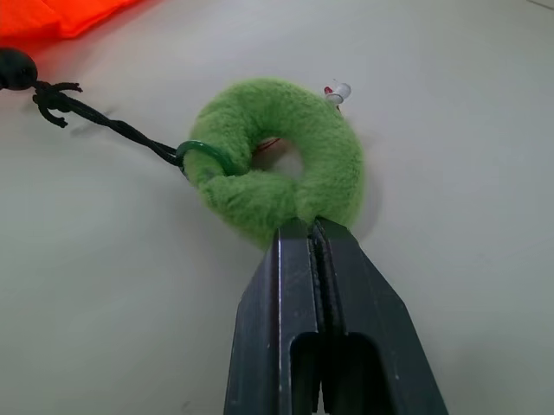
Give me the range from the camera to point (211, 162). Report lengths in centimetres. Roughly 10.8 centimetres
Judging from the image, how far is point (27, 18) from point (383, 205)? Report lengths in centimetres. Roughly 18.9 centimetres
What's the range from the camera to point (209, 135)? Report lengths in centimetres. Roughly 11.2 centimetres
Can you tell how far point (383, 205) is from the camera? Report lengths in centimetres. Roughly 12.4 centimetres
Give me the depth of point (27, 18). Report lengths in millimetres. Roughly 165 millimetres
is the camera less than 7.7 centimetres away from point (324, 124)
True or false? False
